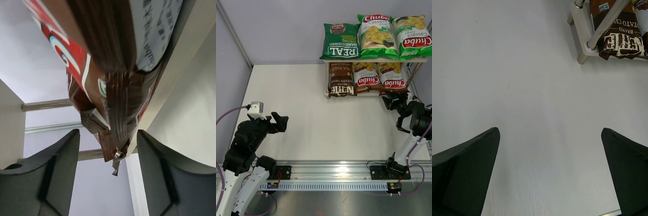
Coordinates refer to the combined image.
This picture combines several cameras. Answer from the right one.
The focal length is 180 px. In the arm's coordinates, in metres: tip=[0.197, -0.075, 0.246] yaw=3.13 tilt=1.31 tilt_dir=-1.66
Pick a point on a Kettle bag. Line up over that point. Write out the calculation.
Kettle bag: at (621, 36)
Where the gripper would land: (517, 166)
Gap right in the image ≈ 0.221 m
Gap up in the image ≈ 0.320 m
Image right, in the arm's axes = (cos(yaw), sin(yaw)) = (cos(3.13), sin(3.13)) = (-1.000, 0.012)
Image up, in the arm's axes = (-sin(yaw), cos(yaw)) = (-0.012, -1.000)
Move = gap right · image right + gap up · image up = 0.221 · (-1.000, 0.012) + 0.320 · (-0.012, -1.000) = (-0.225, -0.317) m
Goal = tip + move = (0.197, -0.075) + (-0.225, -0.317) = (-0.028, -0.392) m
Distance to move = √((-0.225)² + (-0.317)²) = 0.389 m
Lined up before the move (within 0.02 m)? 0.389 ≥ 0.02, so no
